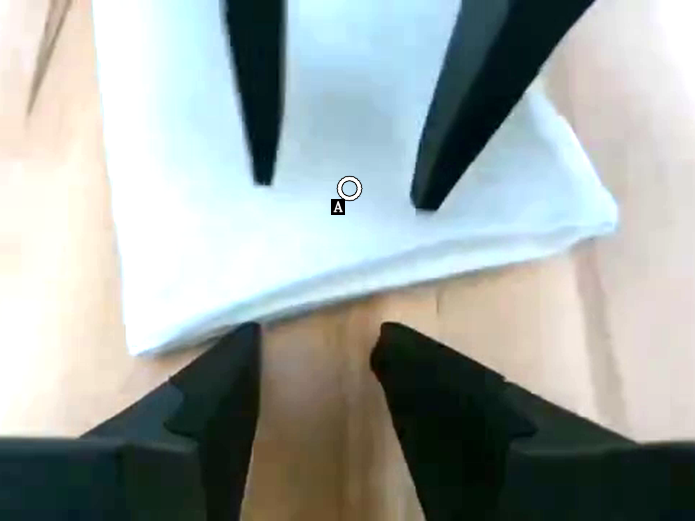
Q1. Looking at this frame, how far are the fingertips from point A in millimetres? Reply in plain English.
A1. approx 40 millimetres

